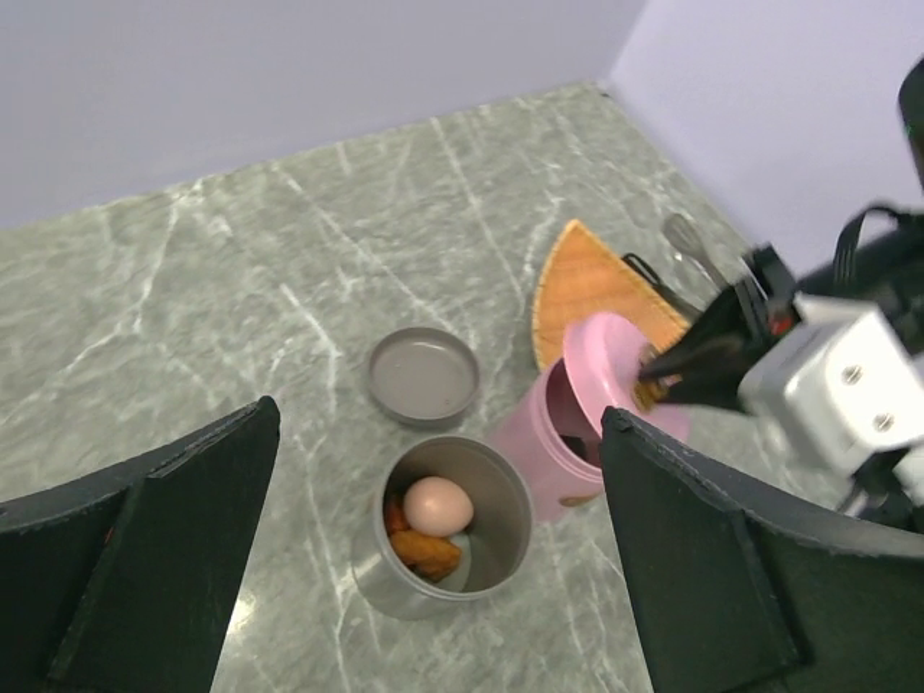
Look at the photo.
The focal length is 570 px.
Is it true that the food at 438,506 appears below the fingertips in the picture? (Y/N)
Y
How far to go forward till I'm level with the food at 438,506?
4.1 inches
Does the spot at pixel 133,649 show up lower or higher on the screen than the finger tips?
lower
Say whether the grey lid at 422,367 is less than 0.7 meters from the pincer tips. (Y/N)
Y
